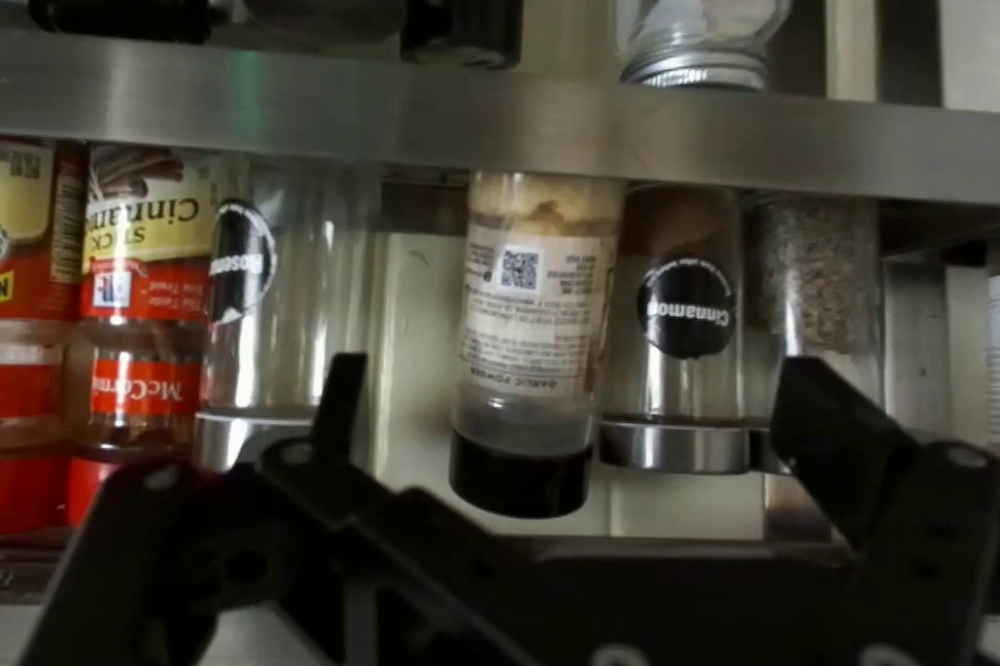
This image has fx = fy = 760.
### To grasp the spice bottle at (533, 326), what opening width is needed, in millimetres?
The spice bottle at (533, 326): about 35 mm.

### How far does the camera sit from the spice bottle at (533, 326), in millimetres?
It's about 183 mm away.

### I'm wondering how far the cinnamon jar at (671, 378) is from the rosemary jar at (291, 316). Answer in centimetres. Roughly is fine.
I get 12 cm.

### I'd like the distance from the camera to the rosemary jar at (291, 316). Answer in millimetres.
186 mm from the camera.

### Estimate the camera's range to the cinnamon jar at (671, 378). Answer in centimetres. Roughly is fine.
The camera is 23 cm from the cinnamon jar at (671, 378).

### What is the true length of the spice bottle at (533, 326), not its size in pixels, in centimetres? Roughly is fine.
8 cm, roughly.

